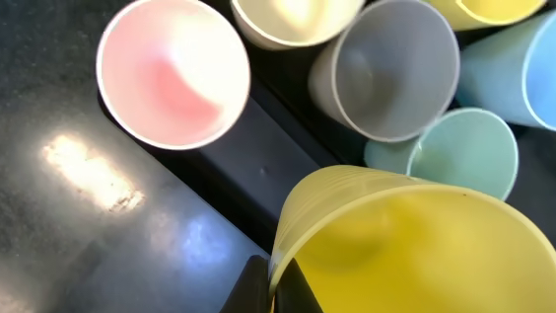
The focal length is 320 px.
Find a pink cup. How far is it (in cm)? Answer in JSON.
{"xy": [168, 39], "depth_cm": 17.6}
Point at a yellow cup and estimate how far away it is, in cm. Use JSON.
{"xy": [431, 266], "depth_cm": 13.6}
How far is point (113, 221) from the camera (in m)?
0.258
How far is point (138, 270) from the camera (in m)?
0.268
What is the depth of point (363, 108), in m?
0.256
